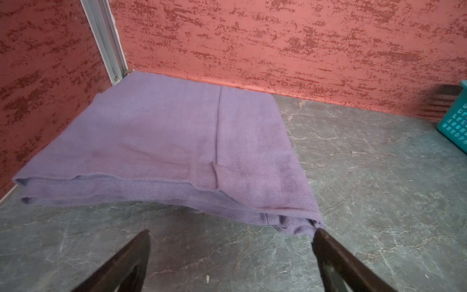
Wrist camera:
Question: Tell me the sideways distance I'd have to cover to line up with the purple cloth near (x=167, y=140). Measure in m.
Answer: Maybe 0.093 metres to the left.

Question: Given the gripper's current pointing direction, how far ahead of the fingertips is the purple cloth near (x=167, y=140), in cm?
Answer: About 16.3 centimetres along the axis.

